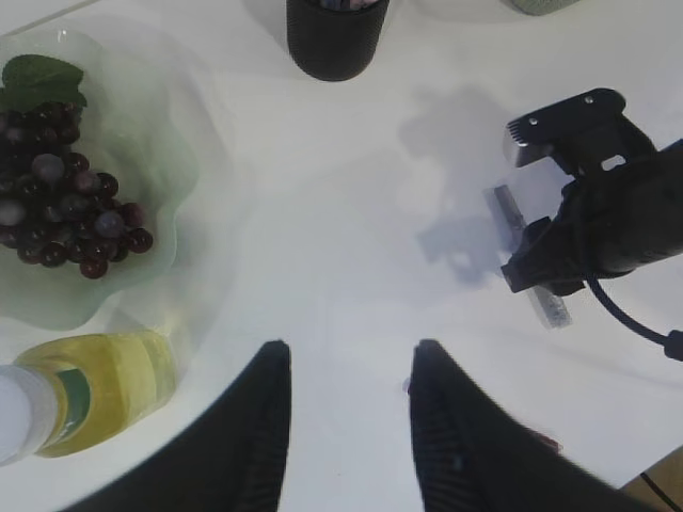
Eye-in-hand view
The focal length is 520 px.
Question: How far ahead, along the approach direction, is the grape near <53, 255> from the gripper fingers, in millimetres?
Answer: 239 mm

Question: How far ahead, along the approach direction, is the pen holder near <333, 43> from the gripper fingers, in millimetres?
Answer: 333 mm

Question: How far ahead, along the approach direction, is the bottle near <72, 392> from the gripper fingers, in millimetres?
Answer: 105 mm

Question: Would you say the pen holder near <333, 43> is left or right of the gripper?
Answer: left

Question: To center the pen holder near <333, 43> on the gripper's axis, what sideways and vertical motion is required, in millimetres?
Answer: left 11 mm, up 68 mm

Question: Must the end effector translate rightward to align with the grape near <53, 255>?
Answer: no

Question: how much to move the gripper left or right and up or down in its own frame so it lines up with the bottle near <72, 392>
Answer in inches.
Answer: left 5.1 in, down 3.3 in

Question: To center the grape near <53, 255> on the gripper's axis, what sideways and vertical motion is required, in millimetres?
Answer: left 205 mm, down 71 mm

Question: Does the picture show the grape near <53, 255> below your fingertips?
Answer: no

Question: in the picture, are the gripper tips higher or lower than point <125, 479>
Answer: higher

